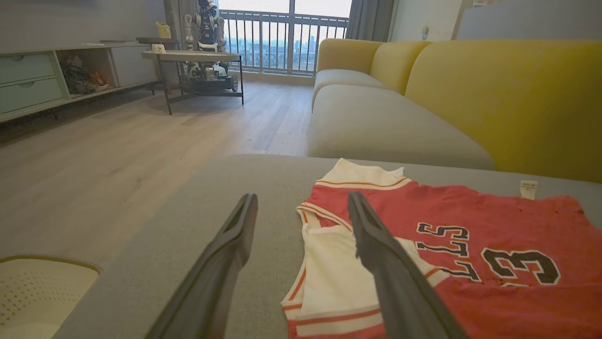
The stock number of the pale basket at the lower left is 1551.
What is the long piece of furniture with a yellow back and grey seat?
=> A sofa
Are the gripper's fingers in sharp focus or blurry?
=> The gripper's fingers look blurry.
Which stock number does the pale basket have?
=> The pale basket's stock number is 1551.
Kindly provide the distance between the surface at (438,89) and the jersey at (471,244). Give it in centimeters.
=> 108.9 cm
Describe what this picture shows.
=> A gripper's two dark fingers hover over a red and white sports jersey lying on a grey surface, with a yellow and grey sofa, a wooden floor and a balcony window in the room beyond.
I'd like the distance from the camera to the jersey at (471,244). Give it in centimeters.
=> 27.5 cm
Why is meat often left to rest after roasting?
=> Resting lets the juices settle back into the meat so fewer run out when it is cut.
